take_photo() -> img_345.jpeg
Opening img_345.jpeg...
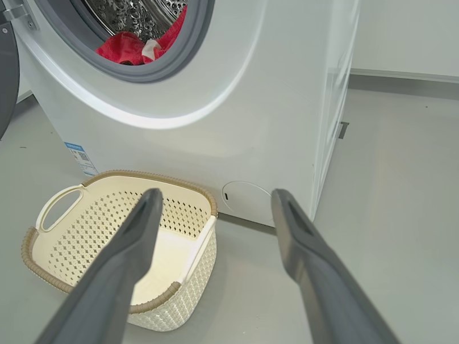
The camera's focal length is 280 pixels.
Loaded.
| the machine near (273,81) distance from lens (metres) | 0.352 |
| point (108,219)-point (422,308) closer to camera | point (422,308) |
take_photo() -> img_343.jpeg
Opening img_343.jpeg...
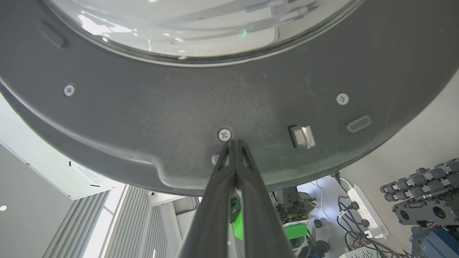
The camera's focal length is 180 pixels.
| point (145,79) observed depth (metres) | 0.146 |
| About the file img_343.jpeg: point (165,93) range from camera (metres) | 0.144 |
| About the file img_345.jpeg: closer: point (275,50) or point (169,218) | point (275,50) |
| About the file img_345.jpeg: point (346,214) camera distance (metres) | 0.586 |
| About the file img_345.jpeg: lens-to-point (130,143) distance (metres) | 0.537 |
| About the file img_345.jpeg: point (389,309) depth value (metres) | 0.435 |
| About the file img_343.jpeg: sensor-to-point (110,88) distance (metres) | 0.142 |
